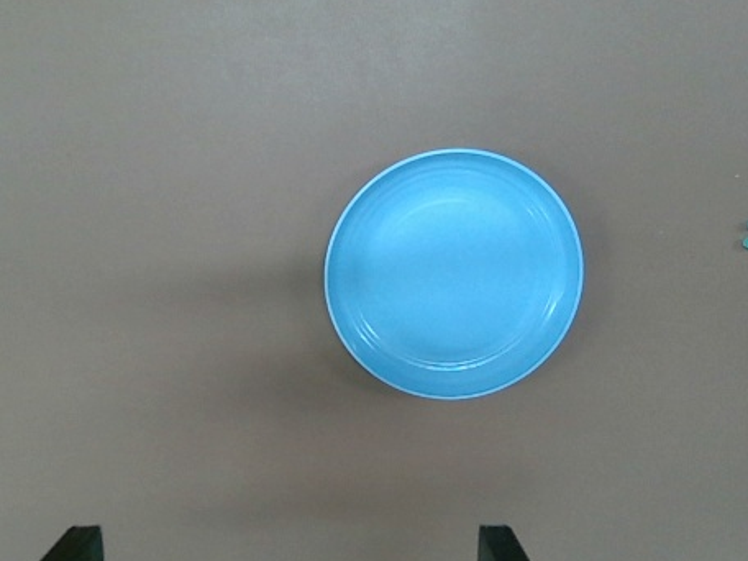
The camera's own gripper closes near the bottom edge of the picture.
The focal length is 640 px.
(1) If the gripper were to line up with the blue plate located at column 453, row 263, would it shift left or right?
Solution: right
(2) Distance of the blue plate from the lens, in m? Just the number.
Solution: 0.504
(3) How much up-down offset separates the blue plate from the TCP's approach line in the tool frame, in m?
Solution: 0.060 up
